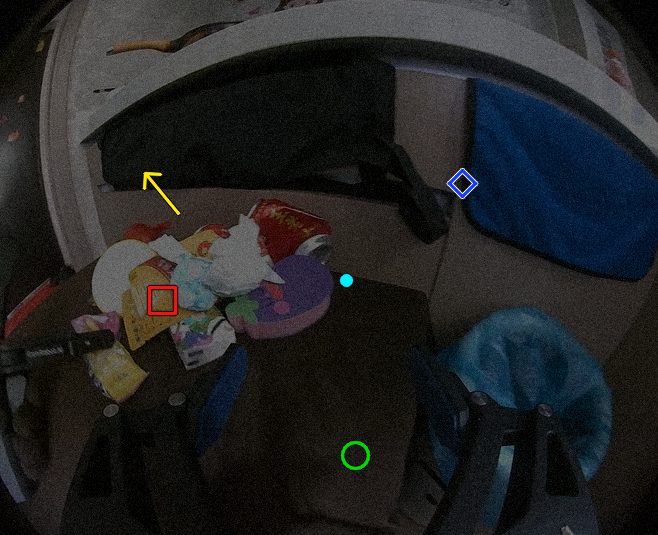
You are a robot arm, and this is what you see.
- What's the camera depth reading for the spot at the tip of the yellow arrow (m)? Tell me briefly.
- Approximately 0.353 metres.
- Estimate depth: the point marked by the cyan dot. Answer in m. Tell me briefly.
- Depth: 0.321 metres.
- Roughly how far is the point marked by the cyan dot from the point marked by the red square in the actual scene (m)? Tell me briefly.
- Best guess: 0.220 metres.
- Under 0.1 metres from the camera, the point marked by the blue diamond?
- No
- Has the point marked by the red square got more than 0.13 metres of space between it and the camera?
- Yes
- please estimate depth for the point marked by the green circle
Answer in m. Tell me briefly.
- The camera is 0.143 metres from the point marked by the green circle.
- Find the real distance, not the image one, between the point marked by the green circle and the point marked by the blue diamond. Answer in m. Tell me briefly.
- Just about 0.263 metres.
